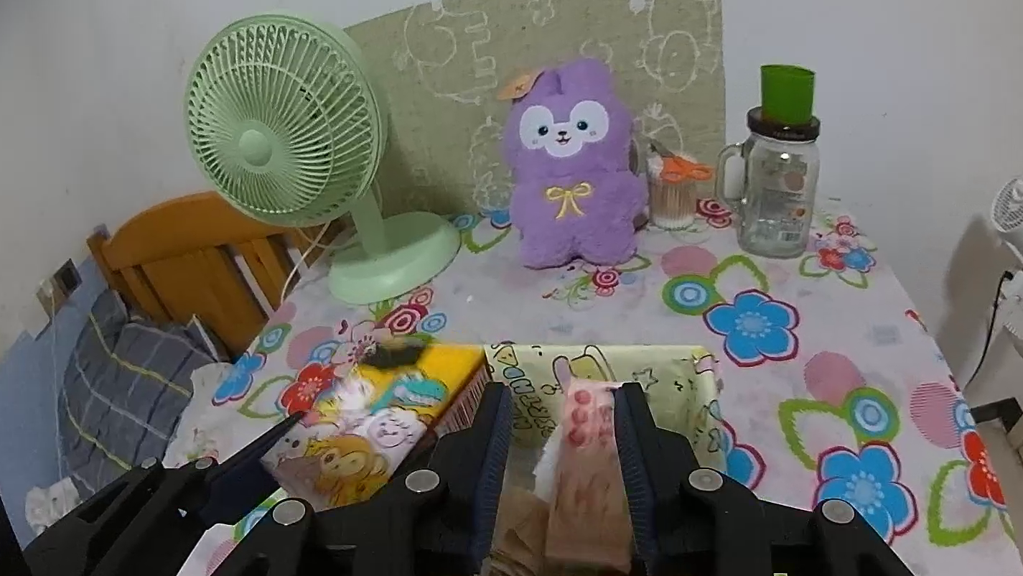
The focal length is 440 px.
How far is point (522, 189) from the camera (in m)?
0.444
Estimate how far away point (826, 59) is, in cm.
41.0
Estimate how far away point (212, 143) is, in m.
0.308
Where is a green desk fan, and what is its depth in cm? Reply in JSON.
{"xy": [283, 115], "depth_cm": 29.0}
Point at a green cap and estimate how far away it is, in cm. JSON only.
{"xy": [786, 86], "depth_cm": 32.7}
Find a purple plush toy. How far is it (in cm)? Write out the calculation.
Position in the image: (578, 200)
Opposite edges: (513, 169), (628, 159)
Apparent size = √((628 − 513)² + (169 − 159)²) = 115 px
True size ≈ 11.9 cm
Depth = focal length × true size / apparent size = 440 × 11.9 / 115 = 45.5 cm
